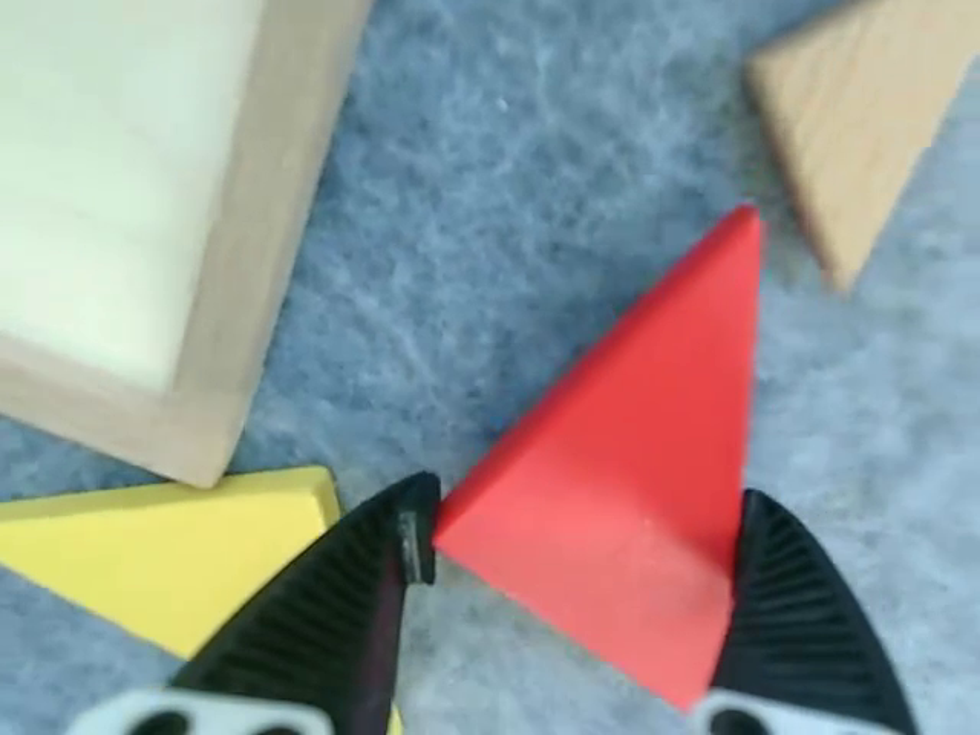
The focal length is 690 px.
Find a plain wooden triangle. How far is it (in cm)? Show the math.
Position in the image: (855, 91)
Edge pixels: (751, 58), (921, 152)
Size in pixels = √((921 − 751)² + (152 − 58)²) = 194 px
Actual size ≈ 2.5 cm
Distance from the camera = focal length × actual size / size in pixels = 690 × 2.5 / 194 = 8.9 cm
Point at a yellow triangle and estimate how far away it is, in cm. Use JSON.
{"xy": [161, 559], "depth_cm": 12.2}
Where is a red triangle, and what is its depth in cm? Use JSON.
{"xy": [597, 516], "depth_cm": 10.6}
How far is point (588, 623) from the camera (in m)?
0.115
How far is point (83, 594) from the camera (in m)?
0.126
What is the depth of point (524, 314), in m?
0.110
